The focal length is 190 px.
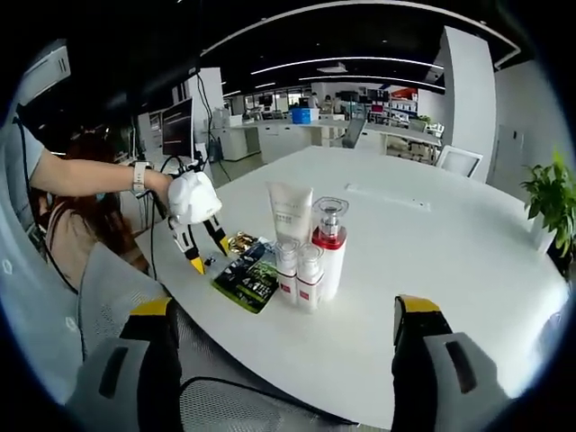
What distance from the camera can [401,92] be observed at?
3.83 m

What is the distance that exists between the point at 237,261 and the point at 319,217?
0.745 ft

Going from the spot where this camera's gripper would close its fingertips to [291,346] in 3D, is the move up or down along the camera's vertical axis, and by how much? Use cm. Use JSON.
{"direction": "down", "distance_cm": 12.3}

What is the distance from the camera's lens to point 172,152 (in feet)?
2.24

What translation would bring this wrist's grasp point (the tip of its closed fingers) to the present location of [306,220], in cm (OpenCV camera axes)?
(1.2, -4.9, 9.3)

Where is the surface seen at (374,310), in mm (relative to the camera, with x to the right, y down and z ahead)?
(138, 148, 245)

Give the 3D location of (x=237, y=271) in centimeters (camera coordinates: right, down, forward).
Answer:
(-9.3, 10.6, 34.3)

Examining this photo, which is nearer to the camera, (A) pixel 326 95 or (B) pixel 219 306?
(B) pixel 219 306

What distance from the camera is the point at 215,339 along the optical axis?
22.4 cm

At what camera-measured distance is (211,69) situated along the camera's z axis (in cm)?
322.9

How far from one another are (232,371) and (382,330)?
219 mm

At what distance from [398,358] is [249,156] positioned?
3979mm

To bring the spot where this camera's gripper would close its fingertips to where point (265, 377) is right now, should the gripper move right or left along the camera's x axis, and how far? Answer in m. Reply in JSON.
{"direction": "left", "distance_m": 0.037}

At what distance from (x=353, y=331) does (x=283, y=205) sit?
0.669 ft

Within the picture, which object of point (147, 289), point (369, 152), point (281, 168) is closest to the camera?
point (147, 289)

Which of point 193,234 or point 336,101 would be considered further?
point 336,101

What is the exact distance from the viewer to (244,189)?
0.68 meters

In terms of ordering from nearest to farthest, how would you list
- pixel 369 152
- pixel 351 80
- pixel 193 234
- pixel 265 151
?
pixel 193 234, pixel 369 152, pixel 265 151, pixel 351 80

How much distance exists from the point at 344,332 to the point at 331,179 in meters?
0.57

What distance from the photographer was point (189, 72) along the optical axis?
363 mm

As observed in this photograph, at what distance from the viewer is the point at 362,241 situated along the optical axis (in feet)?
1.27

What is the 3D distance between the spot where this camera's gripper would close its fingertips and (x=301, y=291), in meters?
0.11

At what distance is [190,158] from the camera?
60.1 cm

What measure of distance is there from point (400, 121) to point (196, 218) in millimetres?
5044

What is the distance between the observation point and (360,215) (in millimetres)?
474

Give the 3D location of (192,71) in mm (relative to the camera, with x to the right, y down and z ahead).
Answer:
(-258, -397, 361)

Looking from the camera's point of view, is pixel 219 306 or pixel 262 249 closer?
pixel 219 306
